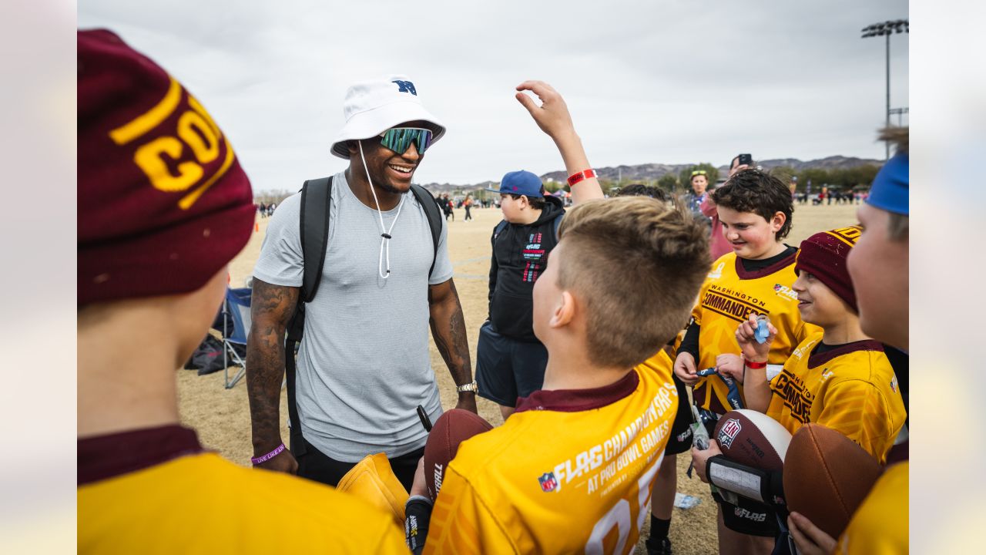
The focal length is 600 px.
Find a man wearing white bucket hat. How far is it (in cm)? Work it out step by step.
Position in the image: (358, 301)
Edge pixels: (331, 482), (394, 76)
Size in pixels = √((394 - 331)² + (482 - 76)²) = 411 px
Physical size ≈ 103.1 cm
Distance from the camera = focal length · physical size / size in pixels = 600 · 103.1 / 411 = 150.5 cm
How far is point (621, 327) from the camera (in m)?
0.987
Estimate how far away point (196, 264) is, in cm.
63.7
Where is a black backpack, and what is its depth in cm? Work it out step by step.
Position in the image: (313, 274)
Edge pixels: (290, 447), (412, 185)
Size in pixels = √((412 - 290)² + (447 - 185)²) = 289 px
Physical size ≈ 71.0 cm
Distance from the camera = focal length · physical size / size in pixels = 600 · 71.0 / 289 = 147.4 cm
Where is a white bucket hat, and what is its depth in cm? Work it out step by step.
Position in the image: (380, 111)
Edge pixels: (335, 136), (420, 99)
Size in pixels = √((420 - 335)² + (136 - 99)²) = 93 px
Physical size ≈ 23.3 cm
Distance from the camera = focal length · physical size / size in pixels = 600 · 23.3 / 93 = 150.3 cm
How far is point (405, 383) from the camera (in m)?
1.542
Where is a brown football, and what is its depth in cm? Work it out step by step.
Position in the image: (827, 477)
Edge pixels: (816, 424), (840, 534)
Size in pixels = √((840 - 816)² + (534 - 424)²) = 113 px
Physical size ≈ 16.7 cm
Distance from the camera = focal length · physical size / size in pixels = 600 · 16.7 / 113 = 88.7 cm
